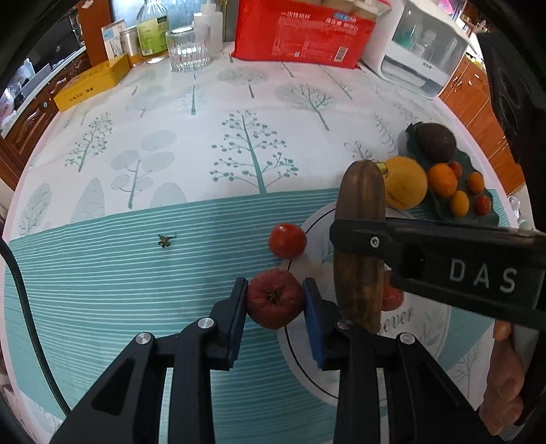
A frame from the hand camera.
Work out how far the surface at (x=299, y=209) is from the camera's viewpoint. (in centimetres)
18.4
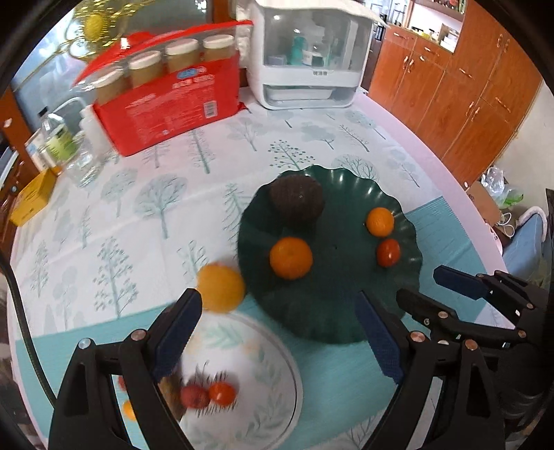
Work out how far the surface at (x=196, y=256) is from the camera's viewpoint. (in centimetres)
25.6
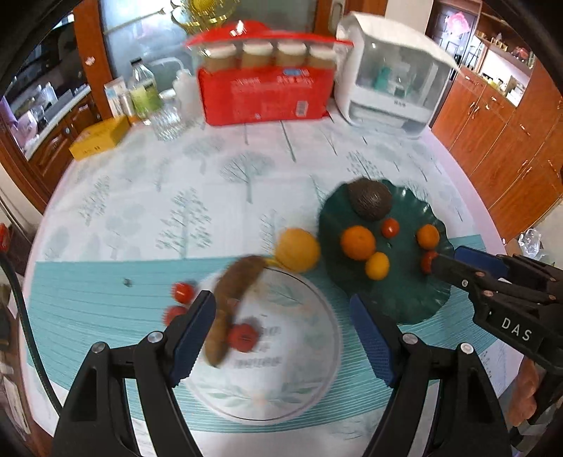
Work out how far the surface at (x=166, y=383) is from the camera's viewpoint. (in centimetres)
5.2
